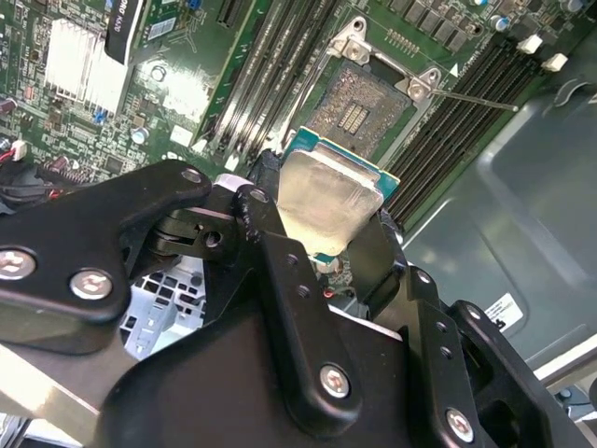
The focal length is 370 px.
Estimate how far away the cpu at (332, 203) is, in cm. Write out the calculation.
Physical size ≈ 4.1 cm
Edge pixels: (279, 172), (365, 223)
Size in pixels = √((365 − 279)² + (223 − 172)²) = 100 px
Depth = focal length × physical size ÷ size in pixels = 370 × 4.1 ÷ 100 = 15.2 cm
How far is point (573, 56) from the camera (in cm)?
21.6
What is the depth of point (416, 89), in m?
0.228
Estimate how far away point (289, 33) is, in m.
0.213
